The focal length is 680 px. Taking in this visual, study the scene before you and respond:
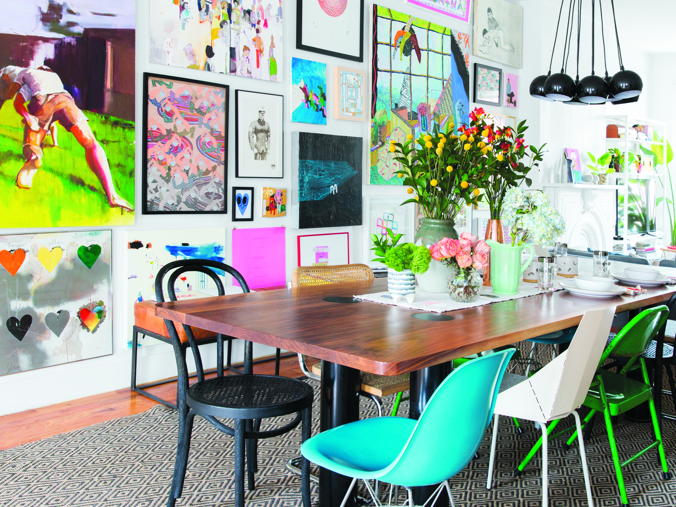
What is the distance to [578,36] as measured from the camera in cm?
436

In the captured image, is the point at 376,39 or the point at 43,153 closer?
the point at 43,153

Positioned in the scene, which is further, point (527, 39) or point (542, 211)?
point (527, 39)

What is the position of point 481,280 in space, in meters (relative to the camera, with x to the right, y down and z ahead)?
(0.58, 0.11, 2.72)

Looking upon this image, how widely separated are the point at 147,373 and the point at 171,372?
0.51ft

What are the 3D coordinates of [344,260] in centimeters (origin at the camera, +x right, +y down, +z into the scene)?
(5, 5, 515)

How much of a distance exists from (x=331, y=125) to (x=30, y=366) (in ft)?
8.23

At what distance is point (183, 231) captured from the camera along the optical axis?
167 inches

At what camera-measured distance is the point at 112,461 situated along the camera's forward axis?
3051 mm

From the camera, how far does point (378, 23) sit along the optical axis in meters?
5.20

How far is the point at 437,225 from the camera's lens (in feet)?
9.48

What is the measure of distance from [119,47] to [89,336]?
1.61 metres

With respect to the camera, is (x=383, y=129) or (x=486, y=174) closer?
(x=486, y=174)

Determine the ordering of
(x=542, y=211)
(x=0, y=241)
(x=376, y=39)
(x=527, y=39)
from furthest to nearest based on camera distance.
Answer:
(x=527, y=39)
(x=376, y=39)
(x=0, y=241)
(x=542, y=211)

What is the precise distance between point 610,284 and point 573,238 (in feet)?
14.3

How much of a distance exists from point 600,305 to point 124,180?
8.76 feet

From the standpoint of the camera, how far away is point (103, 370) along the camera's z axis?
4.04 m

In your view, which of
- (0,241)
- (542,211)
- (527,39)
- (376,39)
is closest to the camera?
(542,211)

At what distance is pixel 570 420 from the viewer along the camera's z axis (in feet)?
11.4

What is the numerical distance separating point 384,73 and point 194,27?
1.65 metres

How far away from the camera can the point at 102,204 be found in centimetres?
390

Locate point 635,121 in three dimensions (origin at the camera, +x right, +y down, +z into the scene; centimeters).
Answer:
(348, -155, 770)

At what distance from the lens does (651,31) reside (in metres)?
7.38
